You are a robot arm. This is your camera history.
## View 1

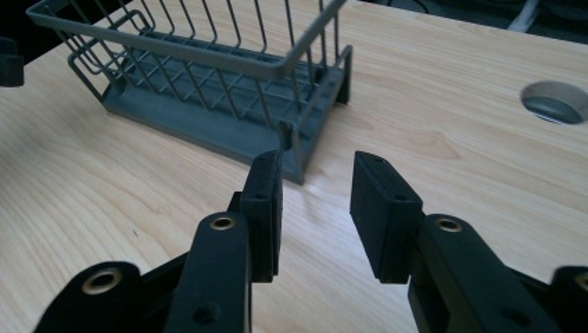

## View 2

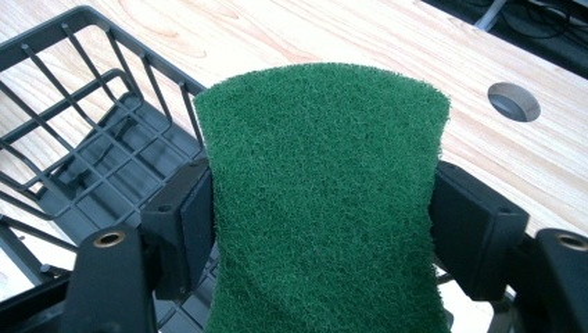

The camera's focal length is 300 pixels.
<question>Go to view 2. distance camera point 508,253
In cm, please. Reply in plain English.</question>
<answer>Roughly 6.6 cm from the viewpoint.</answer>
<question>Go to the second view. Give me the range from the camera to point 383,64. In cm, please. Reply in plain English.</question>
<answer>I'd say 30.0 cm.</answer>
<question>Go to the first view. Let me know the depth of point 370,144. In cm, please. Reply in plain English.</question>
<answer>It's about 23.9 cm away.</answer>
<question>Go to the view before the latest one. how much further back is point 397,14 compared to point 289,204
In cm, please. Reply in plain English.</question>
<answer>Around 11.9 cm deeper.</answer>
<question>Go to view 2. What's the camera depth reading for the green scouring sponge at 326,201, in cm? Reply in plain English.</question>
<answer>Maybe 7.5 cm.</answer>
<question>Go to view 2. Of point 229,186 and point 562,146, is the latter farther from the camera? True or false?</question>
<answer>True.</answer>
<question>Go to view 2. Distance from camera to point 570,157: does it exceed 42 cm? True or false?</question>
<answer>False.</answer>
